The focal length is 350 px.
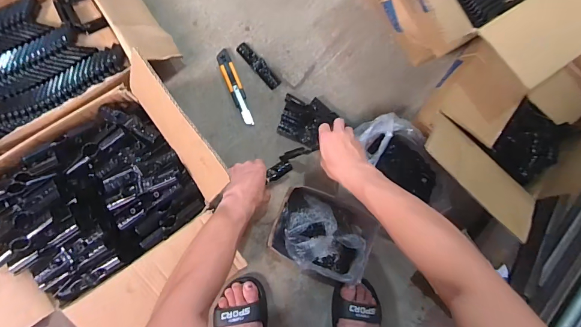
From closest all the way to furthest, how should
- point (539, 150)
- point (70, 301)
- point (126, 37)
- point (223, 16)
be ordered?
point (70, 301)
point (126, 37)
point (539, 150)
point (223, 16)

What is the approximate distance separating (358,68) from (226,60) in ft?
1.05

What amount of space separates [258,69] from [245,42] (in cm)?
8.0

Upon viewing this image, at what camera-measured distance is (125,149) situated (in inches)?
25.91

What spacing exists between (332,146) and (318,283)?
1.173ft

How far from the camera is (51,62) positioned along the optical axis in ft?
2.34

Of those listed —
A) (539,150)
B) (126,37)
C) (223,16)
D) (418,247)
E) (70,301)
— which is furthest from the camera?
(223,16)

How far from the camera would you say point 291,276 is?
0.79 m

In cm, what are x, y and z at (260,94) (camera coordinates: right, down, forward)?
(-7.2, -16.4, 82.0)

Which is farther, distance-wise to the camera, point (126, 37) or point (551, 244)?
point (551, 244)

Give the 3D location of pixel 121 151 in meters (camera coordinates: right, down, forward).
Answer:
(-0.319, -0.022, 0.656)

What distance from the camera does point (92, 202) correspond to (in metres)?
0.64

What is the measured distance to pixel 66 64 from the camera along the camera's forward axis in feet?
2.35

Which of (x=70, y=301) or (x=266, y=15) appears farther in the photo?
(x=266, y=15)

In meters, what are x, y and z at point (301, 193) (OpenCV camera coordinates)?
(0.025, 0.067, 0.770)

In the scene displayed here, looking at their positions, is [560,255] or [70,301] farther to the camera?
[560,255]

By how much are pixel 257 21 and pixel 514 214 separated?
69.8 cm

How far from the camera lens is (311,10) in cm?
86.8

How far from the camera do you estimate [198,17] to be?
830 mm

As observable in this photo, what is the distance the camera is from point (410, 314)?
30.86 inches

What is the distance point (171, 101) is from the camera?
0.54 metres

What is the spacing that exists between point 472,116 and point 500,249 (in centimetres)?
33.2

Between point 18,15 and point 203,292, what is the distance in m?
0.71
